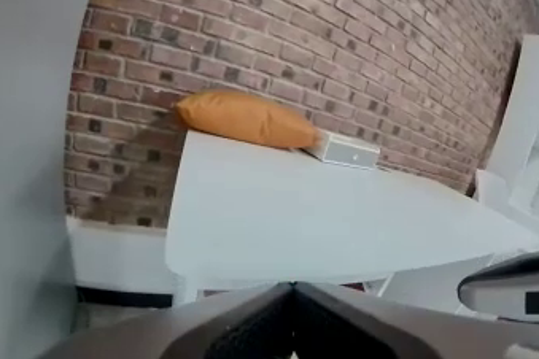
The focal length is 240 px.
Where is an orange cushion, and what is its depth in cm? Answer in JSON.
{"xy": [229, 113], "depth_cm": 56.1}
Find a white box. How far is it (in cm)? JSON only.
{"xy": [342, 150], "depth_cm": 72.8}
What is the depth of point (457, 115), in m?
1.211
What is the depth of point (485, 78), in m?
1.233
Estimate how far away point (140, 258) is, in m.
0.732
